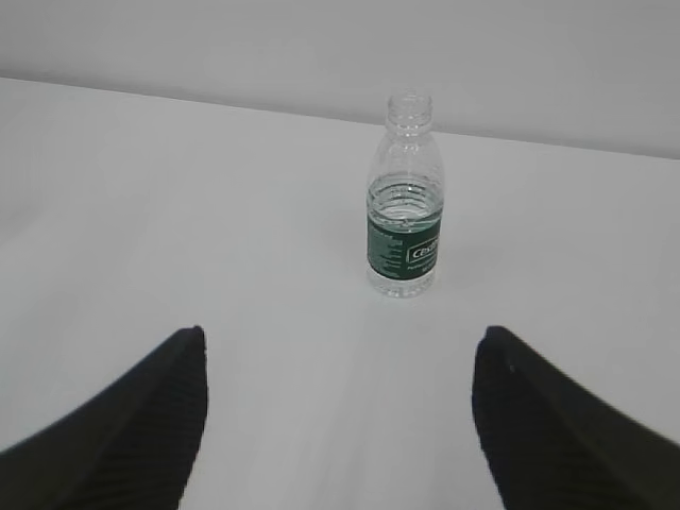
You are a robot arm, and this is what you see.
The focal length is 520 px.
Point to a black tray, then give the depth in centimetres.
Black tray not found.
At which pixel can you see the bottle, and how far away, in centimetres?
(404, 201), 38 cm
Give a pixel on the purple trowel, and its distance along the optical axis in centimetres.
Not in the image.
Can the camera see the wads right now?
Nope.
